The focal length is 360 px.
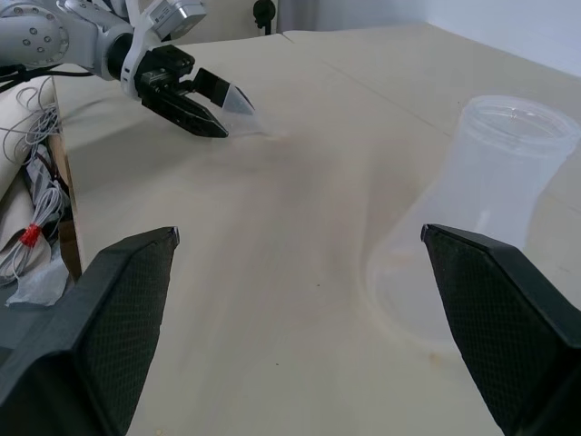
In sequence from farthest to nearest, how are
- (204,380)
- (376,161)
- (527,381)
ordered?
(376,161) > (204,380) > (527,381)

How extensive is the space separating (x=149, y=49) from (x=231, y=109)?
3.67 inches

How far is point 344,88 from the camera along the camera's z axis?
487mm

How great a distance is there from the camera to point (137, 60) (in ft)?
1.008

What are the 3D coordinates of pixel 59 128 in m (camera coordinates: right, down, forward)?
(-0.241, -0.095, 0.375)

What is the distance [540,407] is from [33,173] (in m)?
1.078

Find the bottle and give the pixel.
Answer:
[481, 210]

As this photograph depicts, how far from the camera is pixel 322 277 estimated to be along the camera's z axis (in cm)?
23.6

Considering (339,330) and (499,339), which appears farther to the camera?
(339,330)

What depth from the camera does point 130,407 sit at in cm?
7.0

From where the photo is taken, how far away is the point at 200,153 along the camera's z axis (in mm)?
342

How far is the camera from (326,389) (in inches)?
7.15

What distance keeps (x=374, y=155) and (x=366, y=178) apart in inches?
1.69

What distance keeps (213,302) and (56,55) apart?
264 mm

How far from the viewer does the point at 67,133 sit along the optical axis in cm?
35.5

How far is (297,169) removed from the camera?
1.085 feet

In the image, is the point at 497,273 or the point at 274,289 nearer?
the point at 497,273

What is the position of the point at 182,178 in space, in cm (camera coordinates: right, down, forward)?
(-9.1, -3.5, 31.3)
